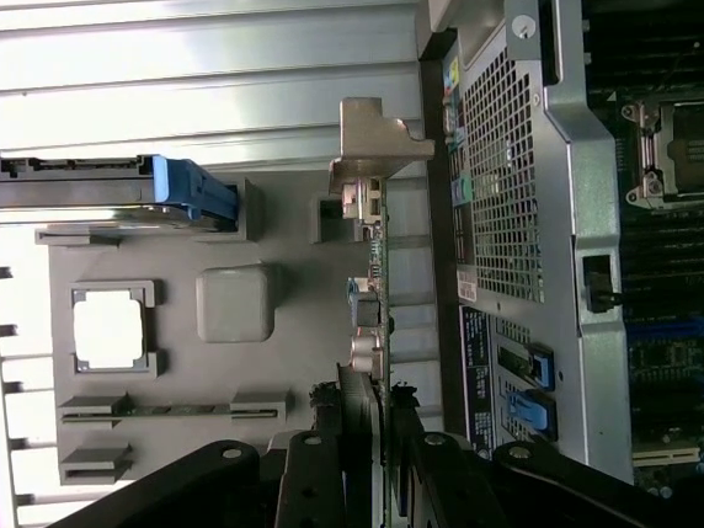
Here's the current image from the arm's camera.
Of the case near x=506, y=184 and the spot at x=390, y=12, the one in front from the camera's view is the case near x=506, y=184.
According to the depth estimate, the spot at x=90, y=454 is thirty-one centimetres from the camera.
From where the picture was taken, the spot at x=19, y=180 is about seventeen centimetres away.
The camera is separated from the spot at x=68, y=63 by thirty-two centimetres.
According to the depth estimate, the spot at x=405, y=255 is thirty-three centimetres from the camera.
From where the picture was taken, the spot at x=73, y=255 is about thirty-two centimetres away.
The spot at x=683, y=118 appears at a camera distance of thirty-one centimetres.
